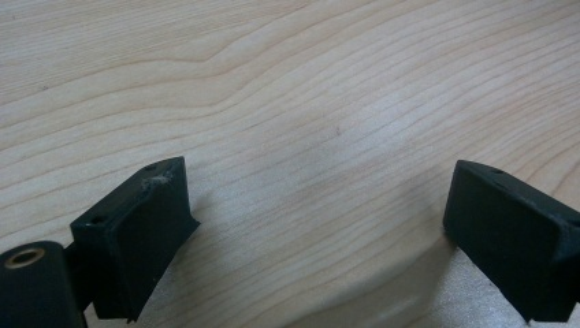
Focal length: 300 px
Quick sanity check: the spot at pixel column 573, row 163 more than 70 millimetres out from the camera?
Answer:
Yes
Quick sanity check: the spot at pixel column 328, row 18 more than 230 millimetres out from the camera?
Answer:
No
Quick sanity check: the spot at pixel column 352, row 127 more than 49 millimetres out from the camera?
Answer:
Yes
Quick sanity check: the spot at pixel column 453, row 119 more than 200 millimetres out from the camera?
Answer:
No
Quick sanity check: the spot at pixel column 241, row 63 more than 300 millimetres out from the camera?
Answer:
No
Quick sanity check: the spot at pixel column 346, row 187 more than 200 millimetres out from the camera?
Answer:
No
